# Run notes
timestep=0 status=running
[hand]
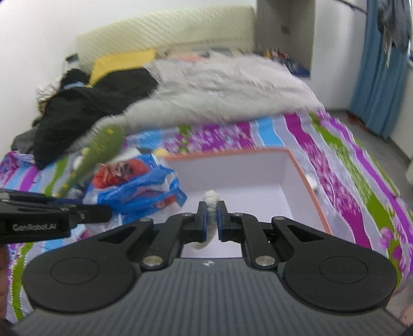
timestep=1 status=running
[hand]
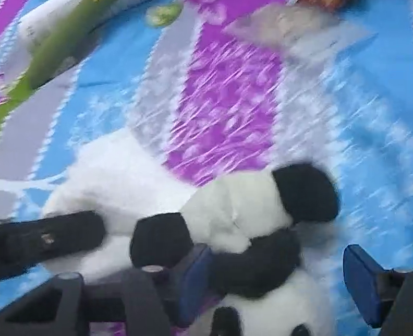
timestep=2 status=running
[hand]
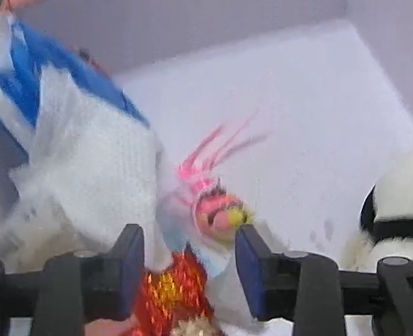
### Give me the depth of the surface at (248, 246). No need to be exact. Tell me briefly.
Estimated at 12 centimeters.

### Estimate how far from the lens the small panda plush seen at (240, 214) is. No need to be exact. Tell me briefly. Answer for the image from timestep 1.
That's 16 centimeters.

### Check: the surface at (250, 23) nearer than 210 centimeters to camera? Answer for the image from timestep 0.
yes

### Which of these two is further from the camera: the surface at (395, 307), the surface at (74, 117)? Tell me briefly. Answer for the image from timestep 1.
The surface at (74, 117) is the more distant one.

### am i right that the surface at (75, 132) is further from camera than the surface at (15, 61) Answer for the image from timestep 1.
no

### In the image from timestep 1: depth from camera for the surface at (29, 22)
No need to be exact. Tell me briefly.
Looks like 39 centimeters.

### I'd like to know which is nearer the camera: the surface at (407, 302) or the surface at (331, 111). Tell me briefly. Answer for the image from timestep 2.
The surface at (407, 302).

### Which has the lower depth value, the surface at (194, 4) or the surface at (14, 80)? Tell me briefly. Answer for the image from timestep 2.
The closer one is the surface at (14, 80).

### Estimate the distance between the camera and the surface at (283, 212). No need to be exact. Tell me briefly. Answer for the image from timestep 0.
About 40 centimeters from the camera.

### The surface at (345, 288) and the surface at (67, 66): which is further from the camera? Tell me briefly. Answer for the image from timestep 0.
Probably the surface at (67, 66).

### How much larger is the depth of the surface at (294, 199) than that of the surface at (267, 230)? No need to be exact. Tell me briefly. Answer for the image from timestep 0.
By about 29 centimeters.

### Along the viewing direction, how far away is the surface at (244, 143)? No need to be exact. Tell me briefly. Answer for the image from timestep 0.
It's about 59 centimeters away.

